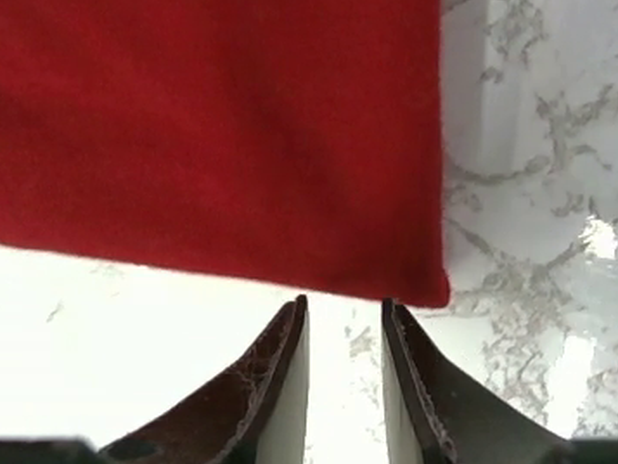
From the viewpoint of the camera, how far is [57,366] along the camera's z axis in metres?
0.228

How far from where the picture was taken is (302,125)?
14.7cm

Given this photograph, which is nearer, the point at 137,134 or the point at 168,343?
the point at 137,134

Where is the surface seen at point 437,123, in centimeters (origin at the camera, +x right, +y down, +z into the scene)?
(2.6, -2.2, 13.5)

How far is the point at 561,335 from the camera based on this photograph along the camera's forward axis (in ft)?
0.509

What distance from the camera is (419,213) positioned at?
14.8 centimetres

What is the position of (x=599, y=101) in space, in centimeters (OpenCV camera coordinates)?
(5.6, -2.5, 12.5)

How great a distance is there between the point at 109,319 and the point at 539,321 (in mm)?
124

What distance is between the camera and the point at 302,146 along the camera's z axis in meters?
0.149

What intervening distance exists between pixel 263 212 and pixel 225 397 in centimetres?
7.2

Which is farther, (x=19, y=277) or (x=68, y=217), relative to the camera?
(x=19, y=277)

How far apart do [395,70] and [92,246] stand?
9.7cm

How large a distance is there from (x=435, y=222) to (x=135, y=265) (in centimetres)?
8.8

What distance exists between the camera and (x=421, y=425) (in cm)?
8.7

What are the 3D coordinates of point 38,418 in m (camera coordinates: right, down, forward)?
(-0.097, 0.067, 0.249)

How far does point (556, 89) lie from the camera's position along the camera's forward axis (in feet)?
0.417

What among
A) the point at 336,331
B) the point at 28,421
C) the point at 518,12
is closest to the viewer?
the point at 518,12

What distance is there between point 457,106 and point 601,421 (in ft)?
0.293

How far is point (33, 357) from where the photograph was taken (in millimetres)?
231

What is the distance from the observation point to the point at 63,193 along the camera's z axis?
0.178 m

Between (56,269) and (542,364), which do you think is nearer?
(542,364)

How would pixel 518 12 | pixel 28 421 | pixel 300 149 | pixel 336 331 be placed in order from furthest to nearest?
pixel 28 421, pixel 336 331, pixel 300 149, pixel 518 12
